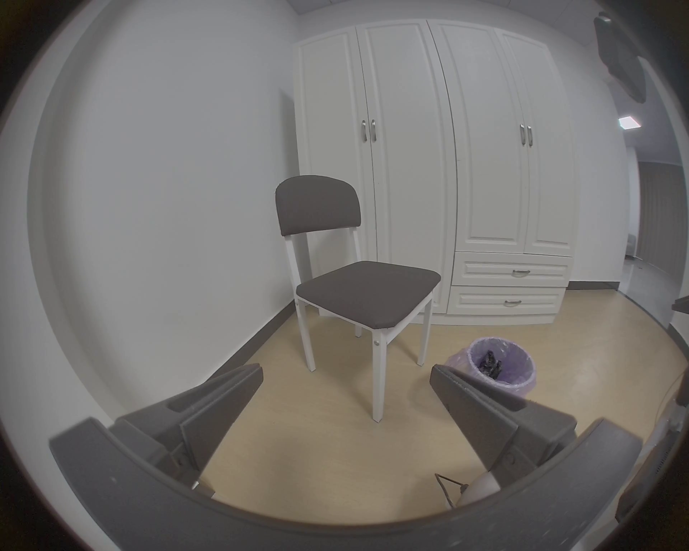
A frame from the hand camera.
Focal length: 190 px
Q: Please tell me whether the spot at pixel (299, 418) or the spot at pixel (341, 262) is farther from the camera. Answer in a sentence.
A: Between the spot at pixel (299, 418) and the spot at pixel (341, 262), the more distant from the lens is the spot at pixel (341, 262).
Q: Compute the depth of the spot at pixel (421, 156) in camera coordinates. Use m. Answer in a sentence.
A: The spot at pixel (421, 156) has a depth from the camera of 0.737 meters.
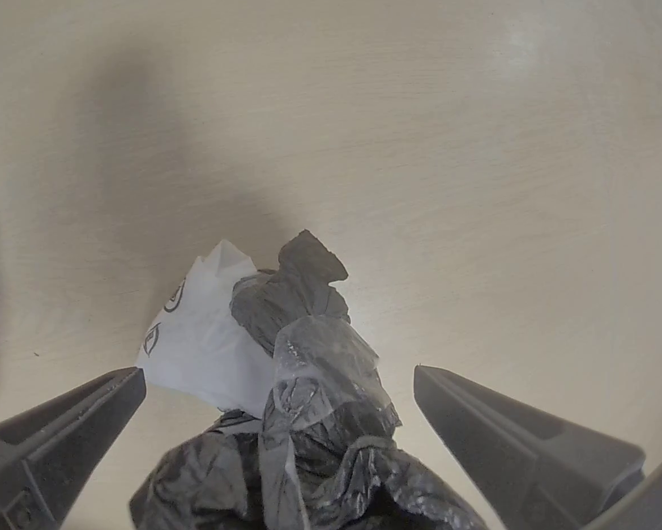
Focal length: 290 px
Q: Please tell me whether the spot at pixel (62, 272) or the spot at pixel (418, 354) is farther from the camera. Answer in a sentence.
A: Between the spot at pixel (62, 272) and the spot at pixel (418, 354), the more distant from the lens is the spot at pixel (418, 354).
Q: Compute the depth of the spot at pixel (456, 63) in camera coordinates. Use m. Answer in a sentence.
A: The spot at pixel (456, 63) has a depth from the camera of 0.225 meters.
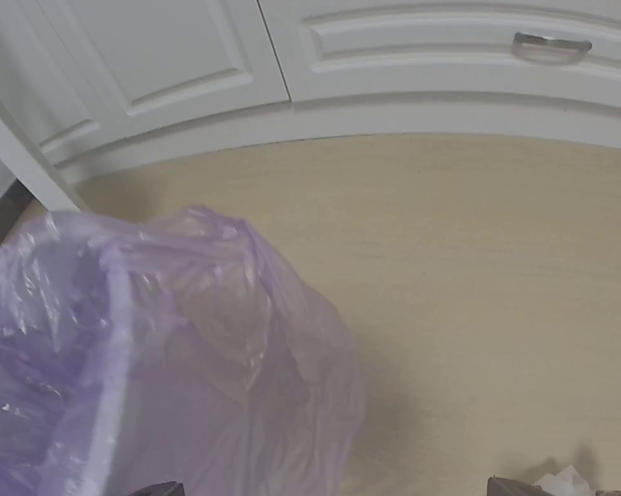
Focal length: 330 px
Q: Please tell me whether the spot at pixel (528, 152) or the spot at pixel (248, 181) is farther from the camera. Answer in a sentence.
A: Between the spot at pixel (528, 152) and the spot at pixel (248, 181), the more distant from the lens is the spot at pixel (248, 181).
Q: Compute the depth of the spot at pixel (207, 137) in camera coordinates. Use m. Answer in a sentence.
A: The spot at pixel (207, 137) has a depth from the camera of 0.679 meters.
